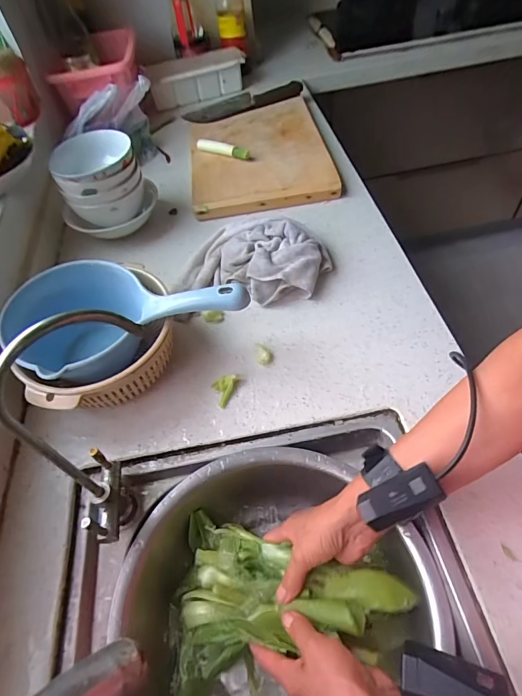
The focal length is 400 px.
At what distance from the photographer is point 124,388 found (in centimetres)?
48.2

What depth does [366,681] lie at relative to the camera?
0.311 m

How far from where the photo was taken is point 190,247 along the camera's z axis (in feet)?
2.245

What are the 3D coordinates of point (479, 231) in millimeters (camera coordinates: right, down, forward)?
(967, -513, 1759)

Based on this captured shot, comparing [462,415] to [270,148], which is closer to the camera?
[462,415]

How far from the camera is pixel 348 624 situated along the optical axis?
366mm

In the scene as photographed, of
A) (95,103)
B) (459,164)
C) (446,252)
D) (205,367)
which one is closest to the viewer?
(205,367)

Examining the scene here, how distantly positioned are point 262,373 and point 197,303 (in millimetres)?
131

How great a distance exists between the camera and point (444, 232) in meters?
1.732

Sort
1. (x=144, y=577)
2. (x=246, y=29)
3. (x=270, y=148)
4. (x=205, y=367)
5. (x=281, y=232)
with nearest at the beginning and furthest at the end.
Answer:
(x=144, y=577)
(x=205, y=367)
(x=281, y=232)
(x=270, y=148)
(x=246, y=29)

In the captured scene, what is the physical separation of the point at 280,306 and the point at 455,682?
0.456m

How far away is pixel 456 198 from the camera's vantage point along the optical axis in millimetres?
1593

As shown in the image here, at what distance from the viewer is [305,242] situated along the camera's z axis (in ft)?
2.021

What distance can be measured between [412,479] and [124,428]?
345 mm

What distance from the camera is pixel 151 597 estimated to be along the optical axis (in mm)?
431

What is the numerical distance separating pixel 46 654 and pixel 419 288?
0.621 meters

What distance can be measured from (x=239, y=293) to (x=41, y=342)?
0.295 m

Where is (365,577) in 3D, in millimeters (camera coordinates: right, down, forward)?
(104, 230, 396)

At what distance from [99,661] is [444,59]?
1383 mm

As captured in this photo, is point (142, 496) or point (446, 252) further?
point (446, 252)

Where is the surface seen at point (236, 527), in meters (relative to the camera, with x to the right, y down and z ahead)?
(-0.030, 0.221, 0.489)

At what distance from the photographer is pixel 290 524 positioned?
429mm
